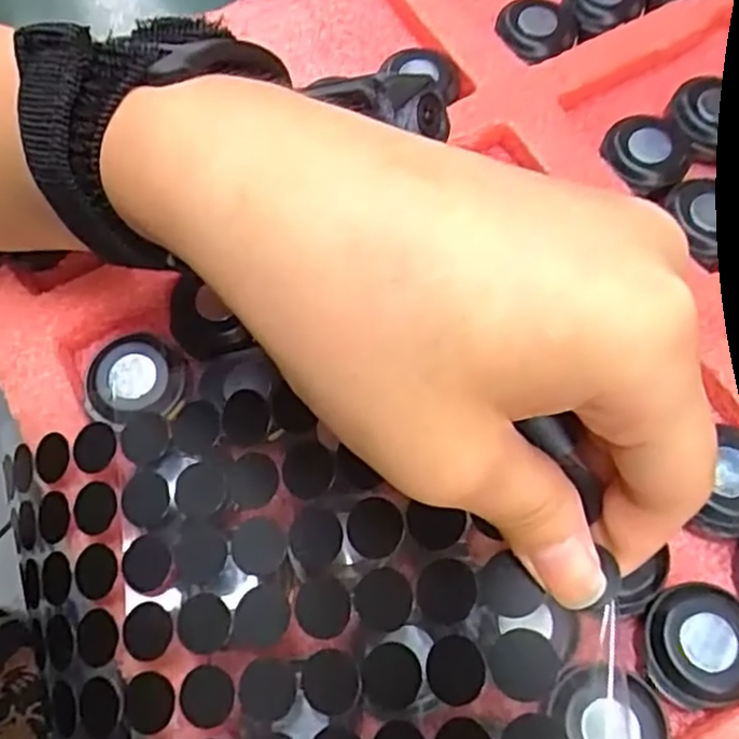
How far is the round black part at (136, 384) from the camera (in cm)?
21.4
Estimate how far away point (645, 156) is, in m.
0.240
